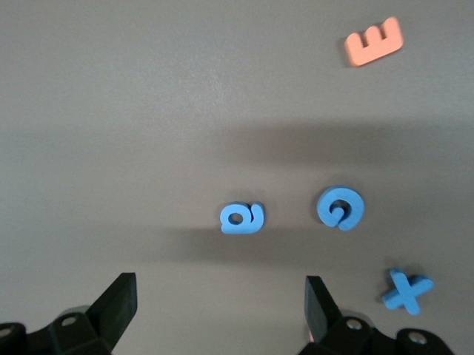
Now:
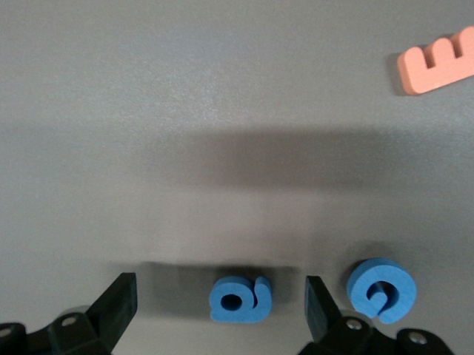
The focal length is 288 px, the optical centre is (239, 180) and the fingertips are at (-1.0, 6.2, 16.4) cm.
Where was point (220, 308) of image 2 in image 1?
[228, 223]
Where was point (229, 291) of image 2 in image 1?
[234, 211]
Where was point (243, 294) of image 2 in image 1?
[243, 213]
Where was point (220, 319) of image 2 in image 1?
[228, 230]
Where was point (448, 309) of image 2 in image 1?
[388, 220]
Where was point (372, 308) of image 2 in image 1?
[333, 220]
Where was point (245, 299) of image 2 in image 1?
[245, 216]
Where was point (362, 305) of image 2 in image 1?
[326, 217]
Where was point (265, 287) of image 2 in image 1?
[259, 207]
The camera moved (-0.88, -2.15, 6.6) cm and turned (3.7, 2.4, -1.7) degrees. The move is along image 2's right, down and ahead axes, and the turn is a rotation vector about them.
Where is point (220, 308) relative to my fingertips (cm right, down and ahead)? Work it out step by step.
Match in image 1: (228, 223)
Lens distortion: small
Without the rotation = (228, 223) rotated by (-3.7, -2.4, 1.7) degrees = (214, 242)
Parallax in y = 242 - 308 = -66 px
Pixels from centre = 242 - 180 = 62 px
Depth = (focal length · move down - pixels from centre · move ahead) / parallax = (288 · (-2.15) - 62 · 6.6) / (-66) = (-619.2 - 409.2) / (-66) = -1028.4 / (-66) = 15.6 cm
Right of the camera = (x - centre x) · depth / focal length = (220 - 239) · 15.6 / 288 = -1.0 cm
Down from the camera = (y - centre y) · depth / focal length = (308 - 180) · 15.6 / 288 = 6.9 cm
Offset = (right, down, depth) - fingertips = (-1.0, 6.9, 15.6) - (-1.0, 6.2, 16.4) = (0.0, 0.7, -0.8) cm
Between the fingers? yes
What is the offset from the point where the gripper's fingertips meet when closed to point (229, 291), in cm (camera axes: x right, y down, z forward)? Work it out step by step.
Match in image 1: (234, 211)
Lens distortion: small
Without the rotation = (234, 211) rotated by (-3.7, -2.4, 1.7) degrees = (221, 230)
Parallax in y = 230 - 291 = -61 px
Pixels from centre = 230 - 180 = 50 px
Depth = (focal length · move down - pixels from centre · move ahead) / parallax = (288 · (-2.15) - 50 · 6.6) / (-61) = (-619.2 - 330) / (-61) = -949.2 / (-61) = 15.6 cm
Right of the camera = (x - centre x) · depth / focal length = (229 - 239) · 15.6 / 288 = -0.5 cm
Down from the camera = (y - centre y) · depth / focal length = (291 - 180) · 15.6 / 288 = 6.0 cm
Offset = (right, down, depth) - fingertips = (-0.5, 6.0, 15.6) - (-1.0, 6.2, 16.4) = (0.5, -0.2, -0.8) cm
Between the fingers? yes
